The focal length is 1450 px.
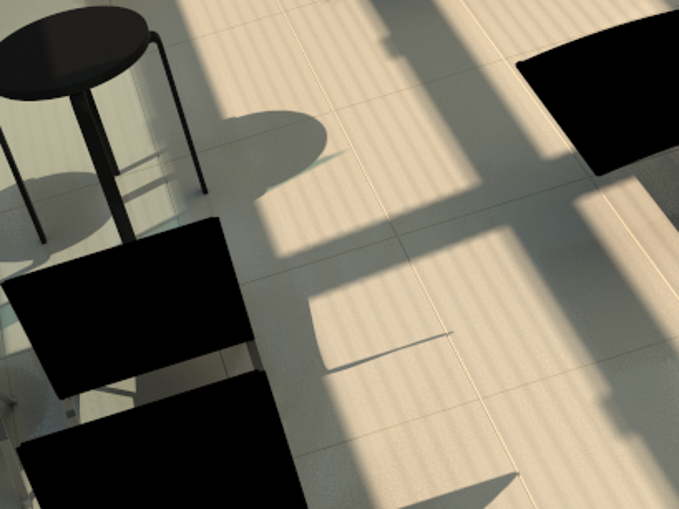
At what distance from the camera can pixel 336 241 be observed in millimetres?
6121

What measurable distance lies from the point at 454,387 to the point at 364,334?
51 cm

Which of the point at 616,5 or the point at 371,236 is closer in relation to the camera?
the point at 371,236

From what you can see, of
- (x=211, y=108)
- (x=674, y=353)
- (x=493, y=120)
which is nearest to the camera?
(x=674, y=353)

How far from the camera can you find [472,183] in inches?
247

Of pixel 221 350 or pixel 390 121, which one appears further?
pixel 390 121

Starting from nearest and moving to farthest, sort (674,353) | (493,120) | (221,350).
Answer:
(674,353) < (221,350) < (493,120)

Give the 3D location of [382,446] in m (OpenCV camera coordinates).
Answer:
(0.15, 0.65, 5.00)

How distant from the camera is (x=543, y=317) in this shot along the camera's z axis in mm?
5421

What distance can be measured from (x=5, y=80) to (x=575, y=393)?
2607 mm

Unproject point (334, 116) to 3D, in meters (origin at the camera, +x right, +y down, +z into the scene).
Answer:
(-0.02, -0.60, 6.97)

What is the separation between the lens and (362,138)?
675 cm

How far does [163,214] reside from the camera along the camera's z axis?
6.57m

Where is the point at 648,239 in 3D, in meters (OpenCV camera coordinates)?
(1.18, -0.05, 5.69)

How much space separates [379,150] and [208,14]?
1.87 m

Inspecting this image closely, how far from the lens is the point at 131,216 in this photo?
661 centimetres

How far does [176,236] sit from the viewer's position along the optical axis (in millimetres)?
4731

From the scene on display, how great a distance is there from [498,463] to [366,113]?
251 centimetres

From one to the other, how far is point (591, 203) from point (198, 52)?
8.55 ft

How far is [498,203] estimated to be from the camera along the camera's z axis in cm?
611

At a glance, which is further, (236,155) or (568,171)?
(236,155)

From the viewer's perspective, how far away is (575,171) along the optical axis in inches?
244

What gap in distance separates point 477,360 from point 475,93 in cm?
192
